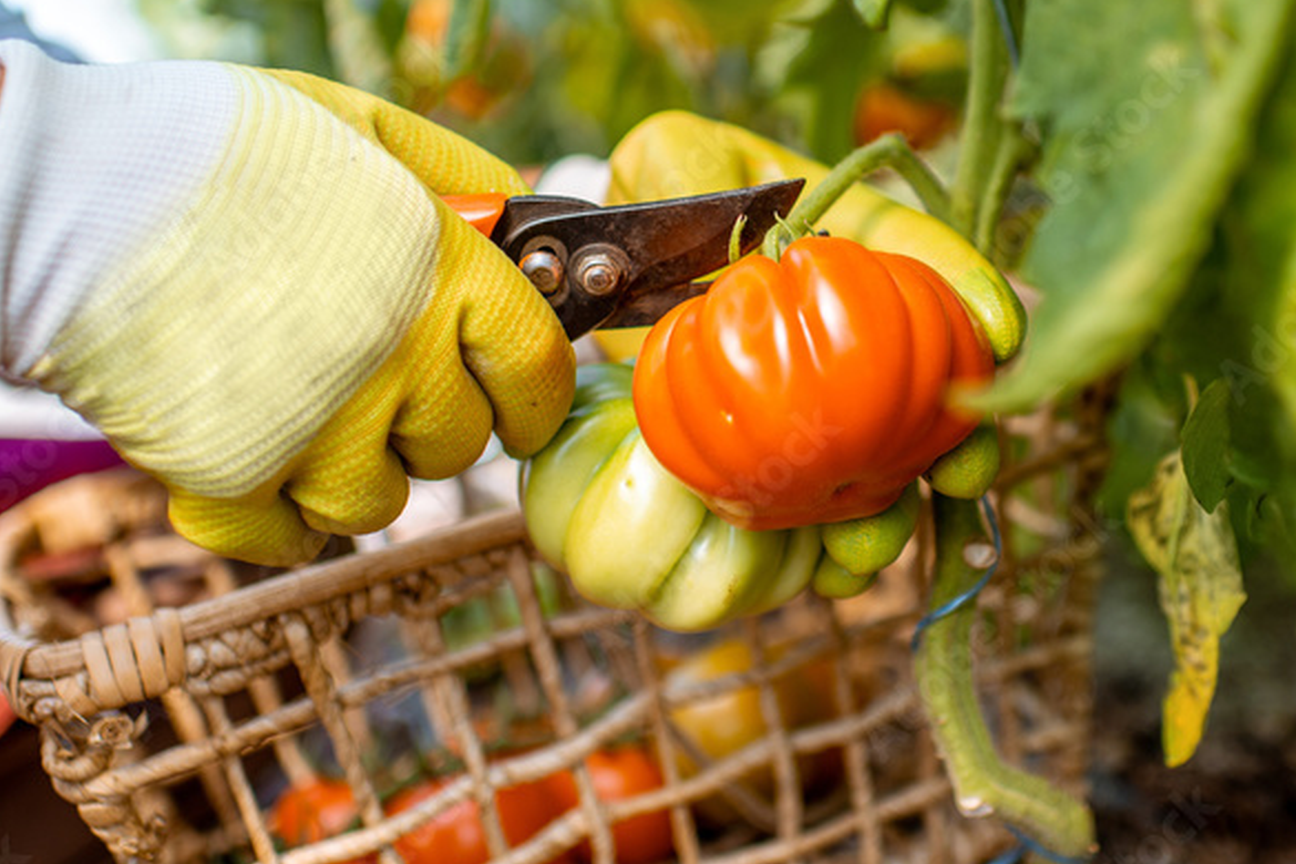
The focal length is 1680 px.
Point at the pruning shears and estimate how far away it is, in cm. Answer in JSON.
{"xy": [625, 247], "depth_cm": 49.2}
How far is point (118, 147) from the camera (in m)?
0.429
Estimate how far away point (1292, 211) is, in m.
0.332
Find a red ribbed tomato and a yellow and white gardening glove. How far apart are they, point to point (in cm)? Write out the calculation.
Red ribbed tomato: pixel (807, 384), depth ≈ 40.4 cm
Yellow and white gardening glove: pixel (247, 291), depth ≈ 43.2 cm
Gap across the image ≈ 14.6 cm
Depth gap = 43.2 - 40.4 = 2.8 cm
Straight-line distance = sqrt(gap across the image^2 + depth gap^2) = sqrt(14.6^2 + 2.8^2) = 14.9 cm
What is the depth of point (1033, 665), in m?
0.613
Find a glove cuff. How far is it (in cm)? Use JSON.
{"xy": [65, 198], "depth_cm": 42.2}
